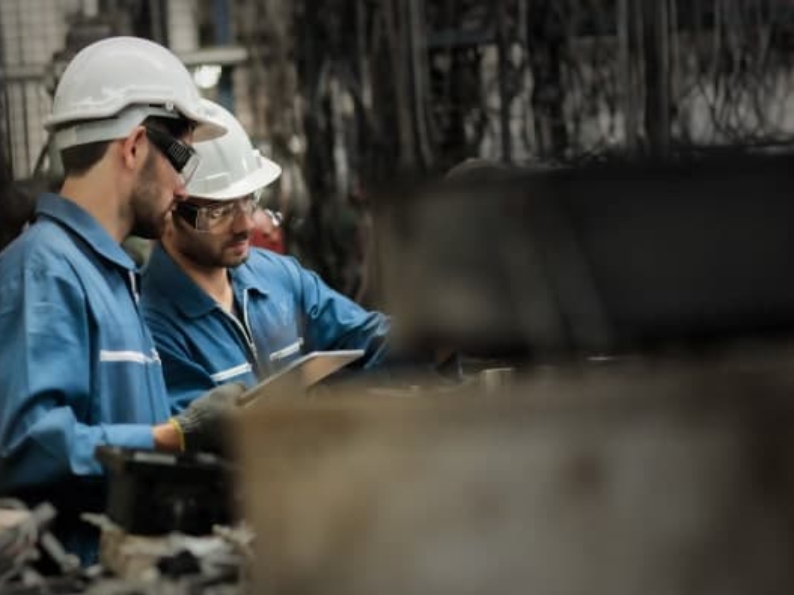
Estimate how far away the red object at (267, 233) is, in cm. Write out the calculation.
Opposite edges: (267, 208), (267, 249)
Physical span ≈ 19.6 cm
Span in the image = 249 − 208 = 41 px
Focal length ≈ 1540 px
Depth = focal length × physical span / span in the image = 1540 × 19.6 / 41 = 736.2 cm
